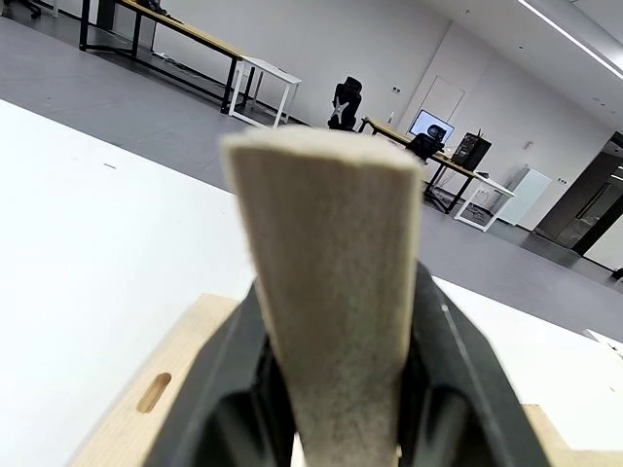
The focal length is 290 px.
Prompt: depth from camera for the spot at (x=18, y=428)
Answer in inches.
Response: 6.6

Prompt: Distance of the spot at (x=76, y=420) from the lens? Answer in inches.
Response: 7.3

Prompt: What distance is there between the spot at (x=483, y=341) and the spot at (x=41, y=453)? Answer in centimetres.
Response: 24.1

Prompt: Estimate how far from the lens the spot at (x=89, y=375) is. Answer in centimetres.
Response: 21.0

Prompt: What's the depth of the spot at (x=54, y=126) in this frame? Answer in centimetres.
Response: 43.8

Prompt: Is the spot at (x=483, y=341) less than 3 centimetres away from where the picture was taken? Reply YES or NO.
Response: NO

